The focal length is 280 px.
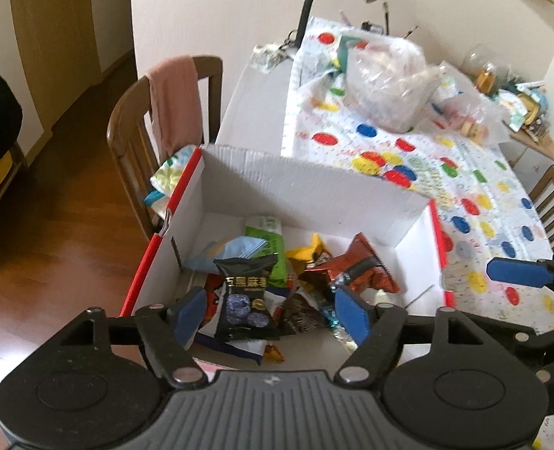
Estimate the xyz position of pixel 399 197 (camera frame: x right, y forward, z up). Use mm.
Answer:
(135, 291, 30)

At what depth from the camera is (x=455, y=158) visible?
531 millimetres

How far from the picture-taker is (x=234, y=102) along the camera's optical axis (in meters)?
0.526

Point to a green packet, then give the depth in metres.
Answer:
(269,244), 0.305 metres

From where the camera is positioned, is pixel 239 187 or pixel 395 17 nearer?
pixel 239 187

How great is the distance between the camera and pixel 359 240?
0.314 meters

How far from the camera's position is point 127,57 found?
2.164 m

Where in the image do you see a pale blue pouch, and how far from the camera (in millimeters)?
(233, 251), 262 millimeters

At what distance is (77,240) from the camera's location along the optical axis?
1042 mm

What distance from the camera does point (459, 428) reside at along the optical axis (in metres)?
0.036

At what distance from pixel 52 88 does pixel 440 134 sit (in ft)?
7.158

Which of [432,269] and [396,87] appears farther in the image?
[396,87]

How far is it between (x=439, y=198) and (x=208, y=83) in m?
0.641

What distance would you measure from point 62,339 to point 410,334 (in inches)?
4.49

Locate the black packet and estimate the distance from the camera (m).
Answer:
[246, 299], 0.212 m

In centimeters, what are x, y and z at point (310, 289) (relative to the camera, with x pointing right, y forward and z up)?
(3.5, 28.5, -6.6)

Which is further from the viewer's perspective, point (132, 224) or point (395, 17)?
point (132, 224)

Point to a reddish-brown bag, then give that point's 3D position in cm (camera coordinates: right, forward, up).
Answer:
(358, 270), at (8.0, 26.7, -4.5)

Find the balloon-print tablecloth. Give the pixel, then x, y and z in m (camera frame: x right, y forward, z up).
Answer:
[483,198], at (0.425, 0.468, 0.053)

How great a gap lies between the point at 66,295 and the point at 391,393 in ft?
4.062

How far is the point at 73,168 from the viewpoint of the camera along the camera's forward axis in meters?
1.276

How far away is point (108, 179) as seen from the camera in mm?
1264

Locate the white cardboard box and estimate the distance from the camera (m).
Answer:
(313,191), 0.308 m
